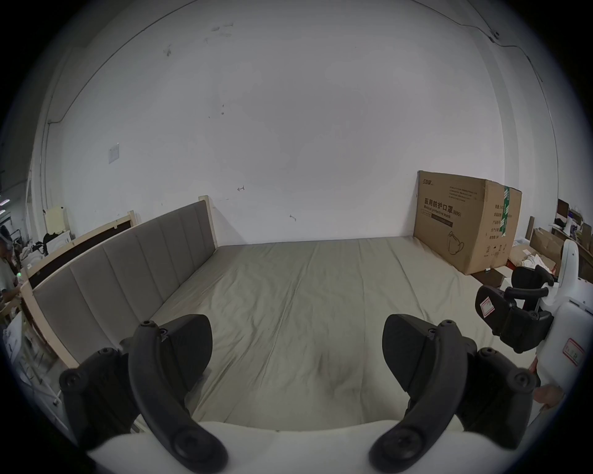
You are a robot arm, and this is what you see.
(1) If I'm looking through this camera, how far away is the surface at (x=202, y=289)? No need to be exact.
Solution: Around 720 mm.
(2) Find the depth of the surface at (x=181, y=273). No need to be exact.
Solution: Around 777 mm.
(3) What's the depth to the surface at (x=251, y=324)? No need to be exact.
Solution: Around 531 mm.
